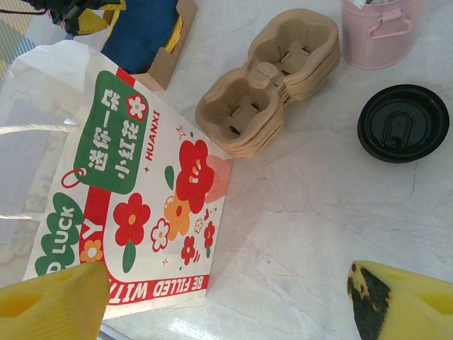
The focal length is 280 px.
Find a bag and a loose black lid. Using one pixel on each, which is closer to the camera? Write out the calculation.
Bag: at (120, 178), depth ~ 23.2 cm
Loose black lid: at (402, 122), depth ~ 33.3 cm
Compare the depths: 23.2 < 33.3
Closer: bag
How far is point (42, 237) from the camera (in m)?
0.174
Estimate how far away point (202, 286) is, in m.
0.381
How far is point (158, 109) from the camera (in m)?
0.276
